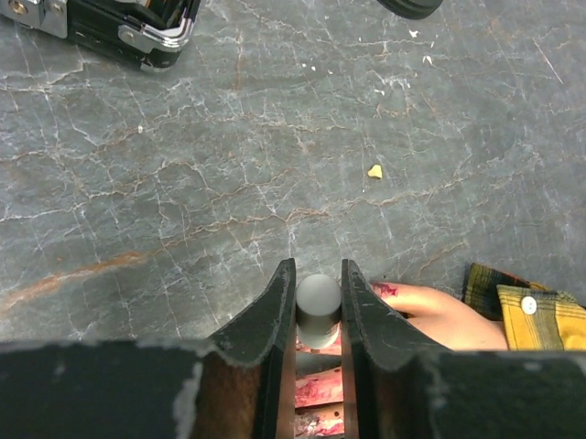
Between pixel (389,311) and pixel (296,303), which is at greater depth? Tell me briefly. Pixel (296,303) is more distant.
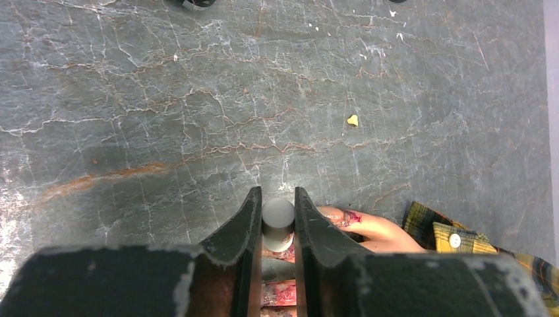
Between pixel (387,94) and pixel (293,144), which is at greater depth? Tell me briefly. Pixel (387,94) is more distant.
